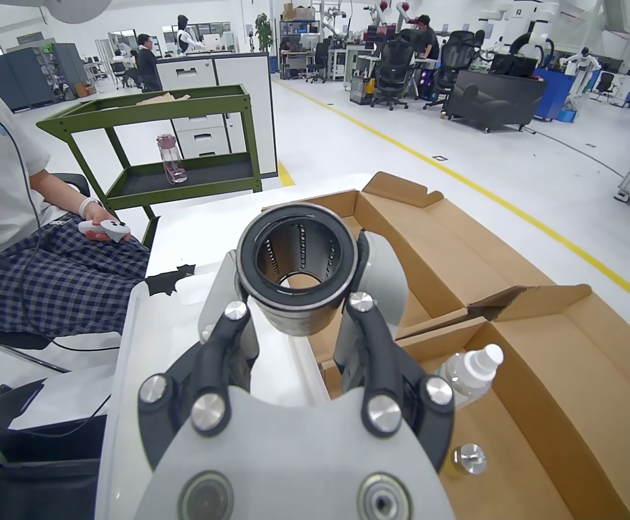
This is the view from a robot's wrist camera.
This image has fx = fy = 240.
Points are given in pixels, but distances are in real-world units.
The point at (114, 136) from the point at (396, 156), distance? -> As the crow flies, the point at (114, 136) to the point at (396, 156) is 2.28 m.
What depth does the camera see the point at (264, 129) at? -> The camera sees the point at (264, 129) at a depth of 1.96 m.
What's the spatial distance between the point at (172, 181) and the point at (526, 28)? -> Measured in 3D, the distance from the point at (172, 181) to the point at (526, 28) is 4.36 m.
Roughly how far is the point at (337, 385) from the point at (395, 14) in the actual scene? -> A string stretched from the point at (337, 385) to the point at (395, 14) would measure 6.26 m.
